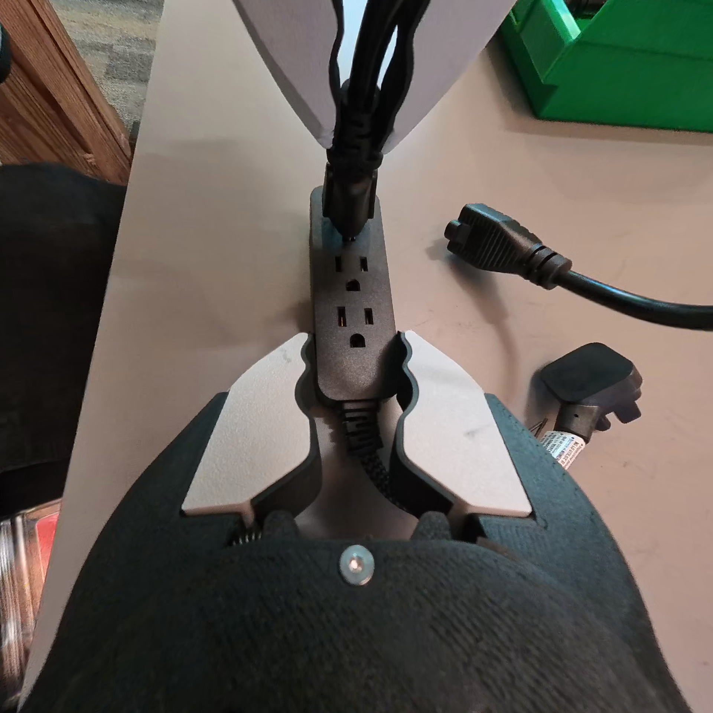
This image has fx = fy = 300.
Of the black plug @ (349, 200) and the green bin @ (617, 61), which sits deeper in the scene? green bin
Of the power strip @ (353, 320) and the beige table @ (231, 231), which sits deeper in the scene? beige table
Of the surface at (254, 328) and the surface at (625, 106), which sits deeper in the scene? surface at (625, 106)
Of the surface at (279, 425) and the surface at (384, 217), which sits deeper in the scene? surface at (384, 217)
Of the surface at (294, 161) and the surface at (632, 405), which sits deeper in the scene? surface at (294, 161)
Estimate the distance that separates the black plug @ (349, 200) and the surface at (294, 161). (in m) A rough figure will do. 0.10
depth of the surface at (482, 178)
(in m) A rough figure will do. 0.22
